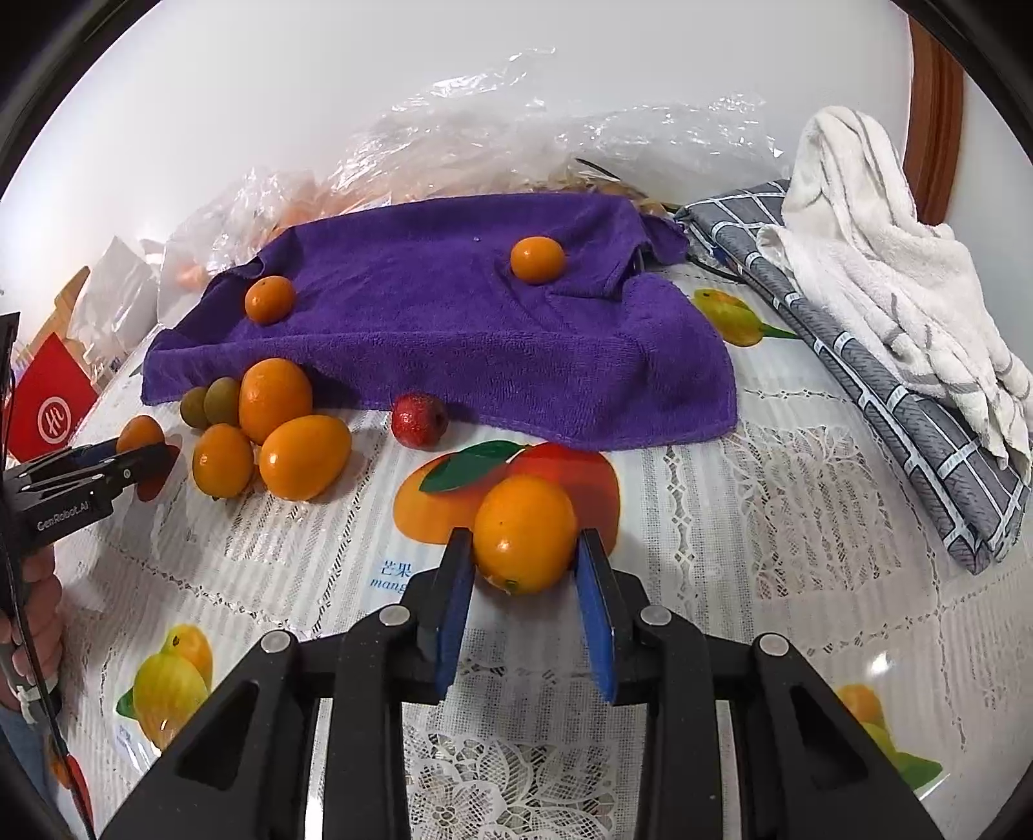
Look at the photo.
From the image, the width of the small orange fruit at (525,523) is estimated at 2.9 cm.
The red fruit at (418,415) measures 2.3 cm across.
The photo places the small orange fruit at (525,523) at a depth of 10.6 cm.
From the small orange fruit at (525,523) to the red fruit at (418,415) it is 6.8 cm.
